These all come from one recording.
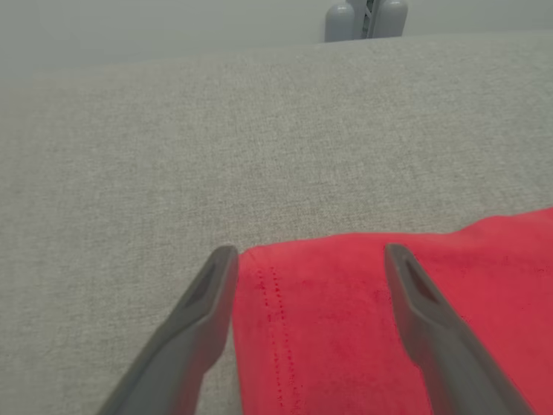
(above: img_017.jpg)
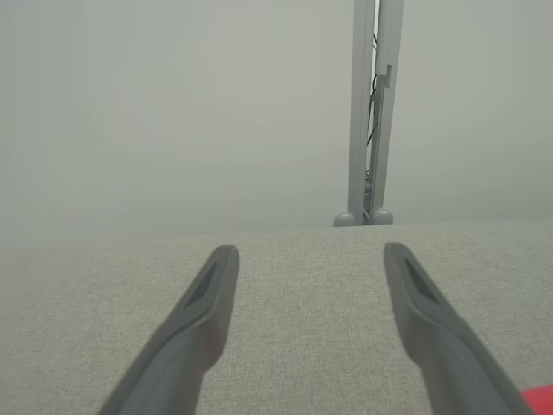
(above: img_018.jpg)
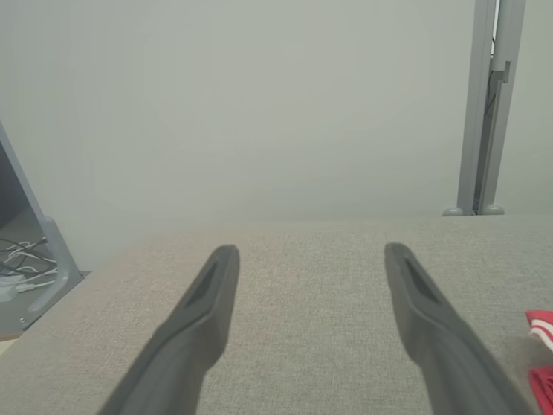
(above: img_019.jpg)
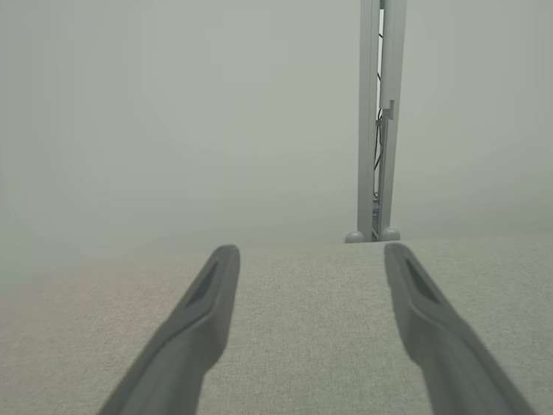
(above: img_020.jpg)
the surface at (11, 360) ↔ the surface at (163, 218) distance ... 45.9 centimeters
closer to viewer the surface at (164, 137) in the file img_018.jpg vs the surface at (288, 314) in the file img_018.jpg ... the surface at (288, 314) in the file img_018.jpg
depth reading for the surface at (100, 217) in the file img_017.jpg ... 17.2 centimeters
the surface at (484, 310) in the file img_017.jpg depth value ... 12.9 centimeters
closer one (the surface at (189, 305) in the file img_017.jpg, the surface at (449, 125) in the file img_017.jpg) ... the surface at (189, 305) in the file img_017.jpg
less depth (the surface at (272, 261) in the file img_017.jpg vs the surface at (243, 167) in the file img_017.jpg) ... the surface at (272, 261) in the file img_017.jpg
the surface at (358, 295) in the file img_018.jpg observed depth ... 28.4 centimeters
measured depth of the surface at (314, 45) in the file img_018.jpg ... 57.2 centimeters
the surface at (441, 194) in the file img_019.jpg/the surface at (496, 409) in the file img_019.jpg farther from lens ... the surface at (441, 194) in the file img_019.jpg
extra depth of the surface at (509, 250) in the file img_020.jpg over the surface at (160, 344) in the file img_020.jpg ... 32.9 centimeters
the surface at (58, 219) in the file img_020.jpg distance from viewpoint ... 79.3 centimeters
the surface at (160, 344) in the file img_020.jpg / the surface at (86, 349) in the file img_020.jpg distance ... 30.8 centimeters
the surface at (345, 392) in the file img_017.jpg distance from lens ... 11.8 centimeters
